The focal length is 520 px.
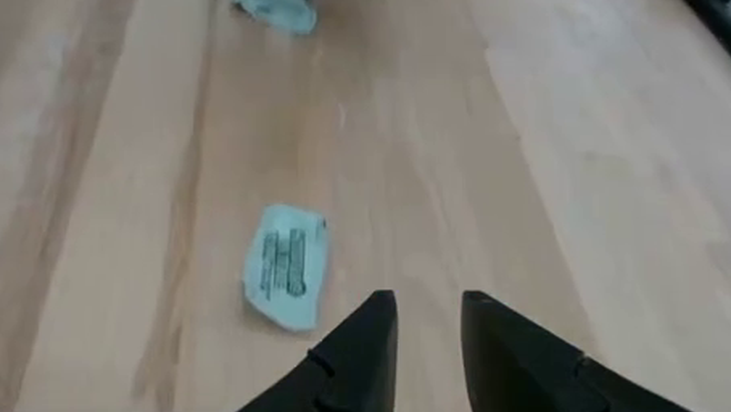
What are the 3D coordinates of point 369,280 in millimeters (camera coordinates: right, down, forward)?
(2, 33, 232)

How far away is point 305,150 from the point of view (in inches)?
10.70

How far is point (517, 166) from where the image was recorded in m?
0.31

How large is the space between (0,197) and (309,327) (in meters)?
0.13

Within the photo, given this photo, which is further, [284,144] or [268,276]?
[284,144]

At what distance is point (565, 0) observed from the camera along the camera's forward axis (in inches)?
19.28

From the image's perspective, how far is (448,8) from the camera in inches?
16.24

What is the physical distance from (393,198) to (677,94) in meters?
0.31

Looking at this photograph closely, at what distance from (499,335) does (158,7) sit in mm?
307

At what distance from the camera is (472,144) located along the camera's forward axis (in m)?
0.31

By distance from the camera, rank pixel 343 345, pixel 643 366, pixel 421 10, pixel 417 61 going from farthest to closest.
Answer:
pixel 421 10
pixel 417 61
pixel 643 366
pixel 343 345

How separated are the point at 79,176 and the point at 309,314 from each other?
11.6cm

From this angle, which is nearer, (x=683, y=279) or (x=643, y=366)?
(x=643, y=366)

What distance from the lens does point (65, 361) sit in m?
0.18

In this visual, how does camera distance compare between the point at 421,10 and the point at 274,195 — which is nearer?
the point at 274,195

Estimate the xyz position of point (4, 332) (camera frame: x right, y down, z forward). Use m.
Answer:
(-0.124, 0.043, 0.178)

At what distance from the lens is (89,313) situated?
0.19 metres

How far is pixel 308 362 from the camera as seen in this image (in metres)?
0.07

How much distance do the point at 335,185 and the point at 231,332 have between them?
93 mm

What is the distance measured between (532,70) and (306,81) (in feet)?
0.59

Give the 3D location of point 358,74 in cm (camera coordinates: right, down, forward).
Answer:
(-0.4, -8.1, 32.5)

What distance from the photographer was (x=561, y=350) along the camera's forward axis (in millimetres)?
75

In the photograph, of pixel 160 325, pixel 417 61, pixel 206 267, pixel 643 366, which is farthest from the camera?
pixel 417 61
